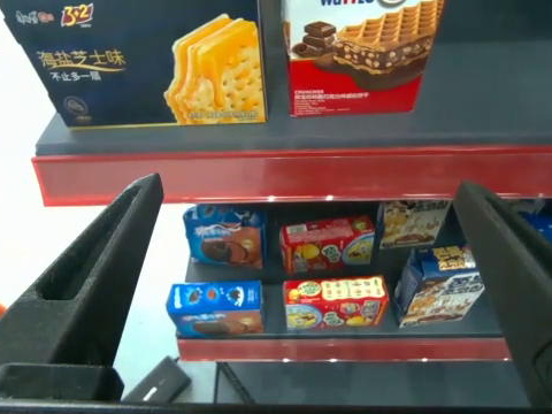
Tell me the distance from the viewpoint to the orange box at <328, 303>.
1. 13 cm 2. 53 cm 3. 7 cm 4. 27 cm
2.
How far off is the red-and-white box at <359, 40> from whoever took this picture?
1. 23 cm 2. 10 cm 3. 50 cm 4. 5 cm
1.
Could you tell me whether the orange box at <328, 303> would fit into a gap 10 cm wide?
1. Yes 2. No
1.
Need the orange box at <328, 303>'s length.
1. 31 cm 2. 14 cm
2.
